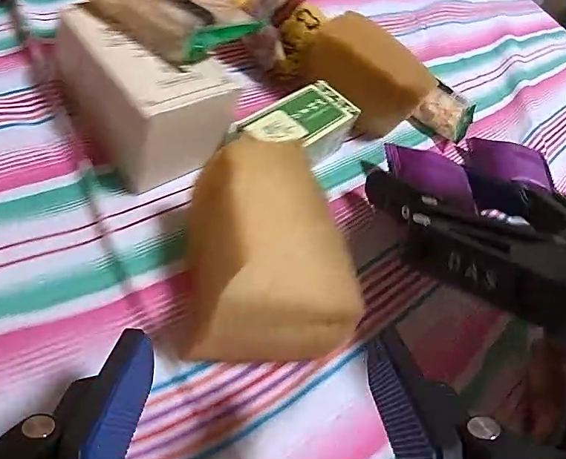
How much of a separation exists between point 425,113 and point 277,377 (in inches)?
8.27

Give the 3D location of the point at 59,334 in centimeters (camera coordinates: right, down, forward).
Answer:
(-8.5, 4.1, 15.7)

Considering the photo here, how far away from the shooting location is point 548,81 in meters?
0.435

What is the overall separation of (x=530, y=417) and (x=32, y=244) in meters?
0.251

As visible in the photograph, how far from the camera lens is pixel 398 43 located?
0.248 meters

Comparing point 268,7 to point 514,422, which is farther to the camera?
point 268,7

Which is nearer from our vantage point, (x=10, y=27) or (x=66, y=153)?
(x=66, y=153)

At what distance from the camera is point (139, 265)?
0.603 ft

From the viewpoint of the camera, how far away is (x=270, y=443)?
159 mm

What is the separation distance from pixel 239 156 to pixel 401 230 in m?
0.113

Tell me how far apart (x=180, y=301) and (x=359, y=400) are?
0.085 m

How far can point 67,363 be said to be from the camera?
0.152 m

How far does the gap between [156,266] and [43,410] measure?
0.076 metres

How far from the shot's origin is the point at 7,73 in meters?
0.219

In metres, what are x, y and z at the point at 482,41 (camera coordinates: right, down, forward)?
(0.219, -0.202, 0.432)

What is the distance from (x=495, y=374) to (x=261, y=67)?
0.225 metres

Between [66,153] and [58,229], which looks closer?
[58,229]

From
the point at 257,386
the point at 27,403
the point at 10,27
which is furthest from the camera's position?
the point at 10,27

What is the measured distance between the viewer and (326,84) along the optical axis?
0.247 m

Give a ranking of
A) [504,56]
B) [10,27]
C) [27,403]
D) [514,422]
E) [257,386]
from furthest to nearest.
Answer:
[504,56]
[10,27]
[514,422]
[257,386]
[27,403]

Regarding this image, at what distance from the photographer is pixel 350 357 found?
19.0cm

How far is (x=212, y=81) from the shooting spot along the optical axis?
0.621 ft

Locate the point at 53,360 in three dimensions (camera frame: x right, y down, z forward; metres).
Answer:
(-0.085, 0.050, 0.151)
